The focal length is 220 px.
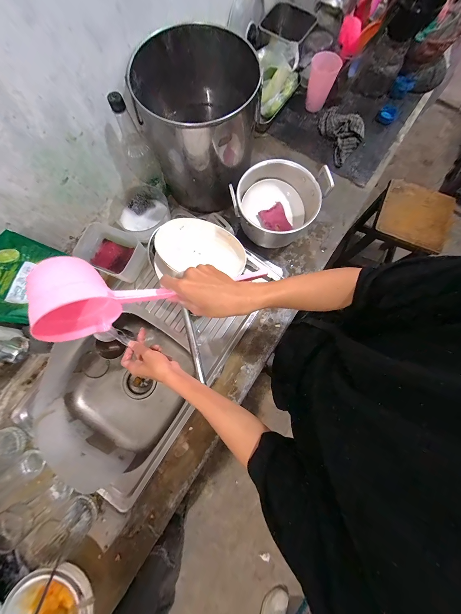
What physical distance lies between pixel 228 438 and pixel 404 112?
1111mm

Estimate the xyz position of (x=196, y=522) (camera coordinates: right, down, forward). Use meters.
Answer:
(-0.180, 1.149, 1.184)

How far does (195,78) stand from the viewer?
0.555 m

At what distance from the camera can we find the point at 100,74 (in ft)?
1.440

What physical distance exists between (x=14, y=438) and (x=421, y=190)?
5.683 feet

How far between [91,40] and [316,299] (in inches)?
24.04

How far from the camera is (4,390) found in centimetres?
57.2

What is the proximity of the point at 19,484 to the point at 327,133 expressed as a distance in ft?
4.228

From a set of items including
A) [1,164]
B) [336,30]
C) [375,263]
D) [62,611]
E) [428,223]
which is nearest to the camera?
[1,164]

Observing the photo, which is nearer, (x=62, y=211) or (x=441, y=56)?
(x=62, y=211)

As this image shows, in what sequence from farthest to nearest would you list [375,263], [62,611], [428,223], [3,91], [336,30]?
[375,263], [428,223], [336,30], [62,611], [3,91]

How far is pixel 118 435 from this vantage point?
0.664 m

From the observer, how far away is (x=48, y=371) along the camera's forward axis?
57.6 cm

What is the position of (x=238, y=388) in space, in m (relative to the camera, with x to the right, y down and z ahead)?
(0.020, 0.220, 0.599)

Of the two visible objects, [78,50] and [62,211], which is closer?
[78,50]

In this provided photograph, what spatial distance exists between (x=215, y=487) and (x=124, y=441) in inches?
33.47

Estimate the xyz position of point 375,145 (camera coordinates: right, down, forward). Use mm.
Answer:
(472, -525, 725)

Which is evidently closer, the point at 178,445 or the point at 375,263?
the point at 178,445

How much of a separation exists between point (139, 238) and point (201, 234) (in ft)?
0.589

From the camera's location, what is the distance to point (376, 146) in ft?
2.378

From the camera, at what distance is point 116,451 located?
2.083 ft

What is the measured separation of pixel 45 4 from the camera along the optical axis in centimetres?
34.0

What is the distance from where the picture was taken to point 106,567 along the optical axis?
0.533 meters
